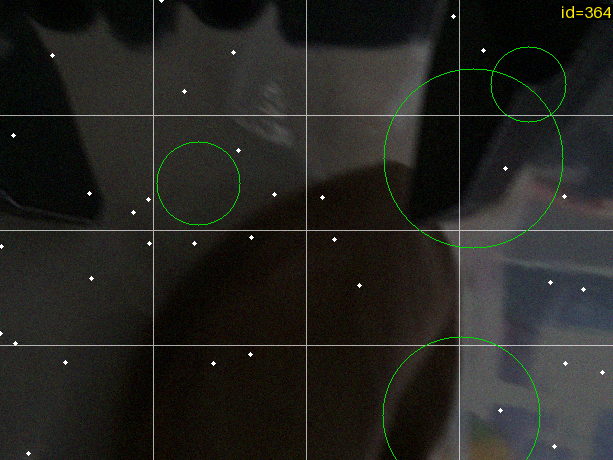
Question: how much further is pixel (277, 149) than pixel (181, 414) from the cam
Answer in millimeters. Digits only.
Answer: 68

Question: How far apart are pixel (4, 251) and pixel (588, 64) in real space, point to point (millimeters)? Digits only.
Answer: 95

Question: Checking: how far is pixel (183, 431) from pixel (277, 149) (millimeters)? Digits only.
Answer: 92

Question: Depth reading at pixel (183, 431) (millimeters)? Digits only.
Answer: 90

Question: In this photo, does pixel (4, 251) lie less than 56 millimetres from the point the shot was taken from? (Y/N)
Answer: N

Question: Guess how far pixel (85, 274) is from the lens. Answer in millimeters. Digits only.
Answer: 104

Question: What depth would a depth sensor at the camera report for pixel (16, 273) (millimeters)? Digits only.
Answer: 93

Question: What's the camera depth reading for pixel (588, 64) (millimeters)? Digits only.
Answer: 58

